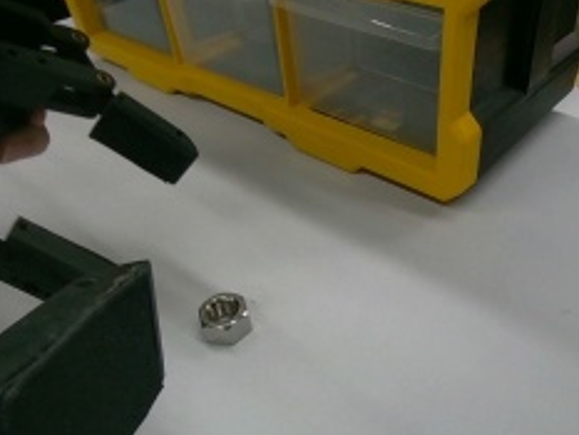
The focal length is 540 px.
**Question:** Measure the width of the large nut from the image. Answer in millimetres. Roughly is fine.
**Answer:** approx. 21 mm

